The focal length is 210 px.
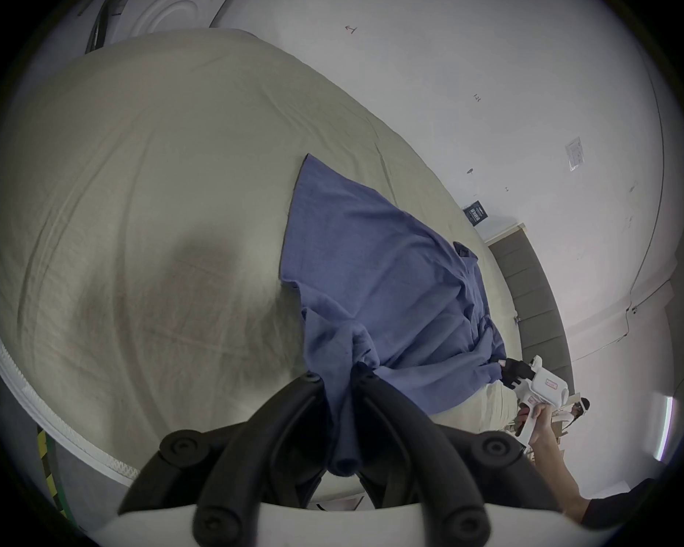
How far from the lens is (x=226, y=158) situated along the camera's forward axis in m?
0.170

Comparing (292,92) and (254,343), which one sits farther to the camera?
(292,92)

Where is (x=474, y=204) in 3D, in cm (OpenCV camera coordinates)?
(85.1, -44.6, 112.5)

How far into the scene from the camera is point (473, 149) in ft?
2.779

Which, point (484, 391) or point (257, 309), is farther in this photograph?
point (484, 391)

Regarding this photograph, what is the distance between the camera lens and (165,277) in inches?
4.13

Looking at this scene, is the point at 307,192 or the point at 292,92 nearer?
the point at 307,192

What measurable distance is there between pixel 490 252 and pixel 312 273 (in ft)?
4.510

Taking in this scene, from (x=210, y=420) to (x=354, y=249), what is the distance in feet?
0.648

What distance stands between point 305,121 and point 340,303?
321mm

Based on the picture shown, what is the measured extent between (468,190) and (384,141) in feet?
2.699

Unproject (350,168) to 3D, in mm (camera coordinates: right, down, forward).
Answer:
(13, -173, 317)

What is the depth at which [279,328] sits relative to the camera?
14.6cm

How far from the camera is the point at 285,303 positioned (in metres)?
0.157

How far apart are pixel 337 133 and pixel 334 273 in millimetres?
319

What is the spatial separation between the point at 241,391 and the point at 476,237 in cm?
117.1

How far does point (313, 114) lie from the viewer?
0.329 meters

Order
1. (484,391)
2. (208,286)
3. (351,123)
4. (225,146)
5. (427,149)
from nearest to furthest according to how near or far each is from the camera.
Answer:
1. (208,286)
2. (225,146)
3. (484,391)
4. (351,123)
5. (427,149)

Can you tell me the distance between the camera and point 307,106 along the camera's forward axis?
13.02 inches

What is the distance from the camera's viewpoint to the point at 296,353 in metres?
0.146

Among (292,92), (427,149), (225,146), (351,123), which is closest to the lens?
(225,146)

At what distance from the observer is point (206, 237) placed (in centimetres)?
13.4

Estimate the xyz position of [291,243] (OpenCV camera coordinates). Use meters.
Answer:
(-0.045, -0.027, 0.180)
